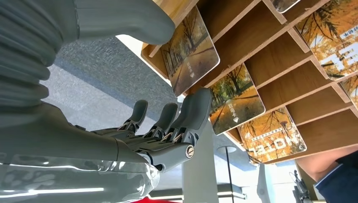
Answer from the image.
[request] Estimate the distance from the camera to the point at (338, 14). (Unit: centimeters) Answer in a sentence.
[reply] I'd estimate 10.4 centimeters.
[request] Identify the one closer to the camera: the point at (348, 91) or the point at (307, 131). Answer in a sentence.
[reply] Pretty sure it's the point at (348, 91).
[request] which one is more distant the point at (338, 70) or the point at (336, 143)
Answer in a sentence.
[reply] That's the point at (336, 143).
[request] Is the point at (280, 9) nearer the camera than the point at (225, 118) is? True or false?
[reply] true
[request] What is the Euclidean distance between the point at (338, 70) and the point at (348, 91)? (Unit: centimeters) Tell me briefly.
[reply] approx 3.9 centimeters
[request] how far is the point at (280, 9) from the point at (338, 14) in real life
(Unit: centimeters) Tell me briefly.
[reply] roughly 4.1 centimeters
